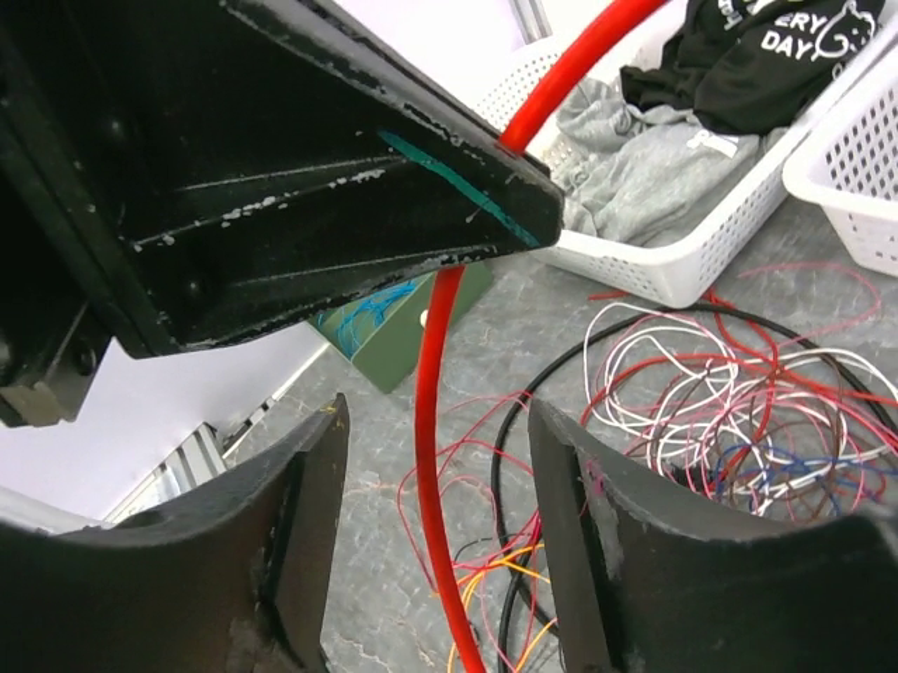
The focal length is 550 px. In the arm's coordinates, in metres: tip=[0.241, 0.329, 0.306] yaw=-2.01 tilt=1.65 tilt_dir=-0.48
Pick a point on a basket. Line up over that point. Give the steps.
Basket: at (671, 274)
Where the gripper would land: (439, 414)
Offset right in the picture ≈ 0.092 m
Offset up in the picture ≈ 0.238 m
Picture right, in the arm's axes = (cos(yaw), sin(yaw)) = (cos(-2.01), sin(-2.01)) = (-0.425, -0.905)
Picture up, in the arm's axes = (-sin(yaw), cos(yaw)) = (0.905, -0.425)
Move = offset right * picture right + offset up * picture up = 0.092 * (-0.425, -0.905) + 0.238 * (0.905, -0.425) = (0.176, -0.184) m
Goal = tip + move = (0.241, 0.329) + (0.176, -0.184) = (0.417, 0.145) m
Length of the move = sqrt(0.176^2 + (-0.184)^2) = 0.255 m
Lined up already (within 0.02 m)? 0.255 >= 0.02, so no
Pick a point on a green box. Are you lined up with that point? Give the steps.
Green box: at (387, 347)
Where the gripper would land: (439, 414)
Offset right in the picture ≈ -0.186 m
Offset up in the picture ≈ 0.315 m
Picture right, in the arm's axes = (cos(yaw), sin(yaw)) = (cos(-2.01), sin(-2.01)) = (-0.425, -0.905)
Picture up, in the arm's axes = (-sin(yaw), cos(yaw)) = (0.905, -0.425)
Move = offset right * picture right + offset up * picture up = -0.186 * (-0.425, -0.905) + 0.315 * (0.905, -0.425) = (0.364, 0.034) m
Goal = tip + move = (0.241, 0.329) + (0.364, 0.034) = (0.605, 0.363) m
Length of the move = sqrt(0.364^2 + 0.034^2) = 0.366 m
Lined up (within 0.02 m)? 0.366 >= 0.02, so no
